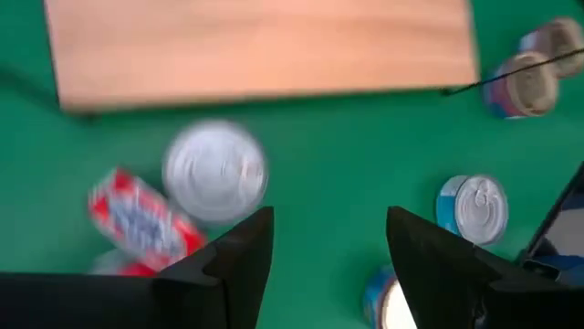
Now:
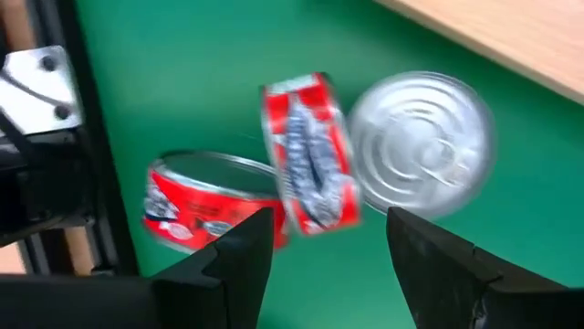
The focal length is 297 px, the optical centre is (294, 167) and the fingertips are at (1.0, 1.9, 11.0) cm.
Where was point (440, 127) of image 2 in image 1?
[224, 150]
